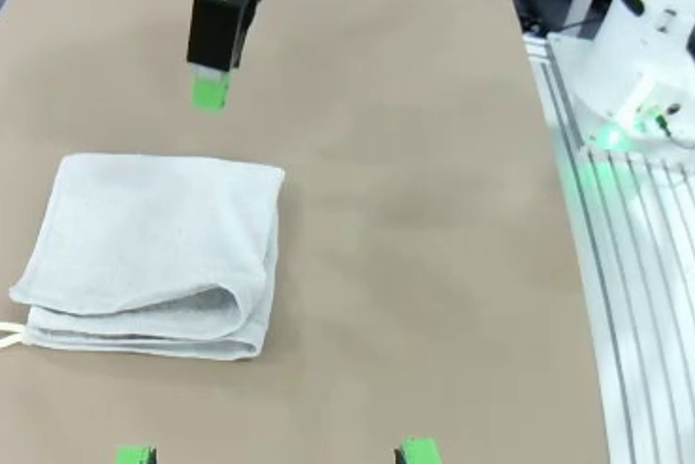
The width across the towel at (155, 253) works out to 19 cm.
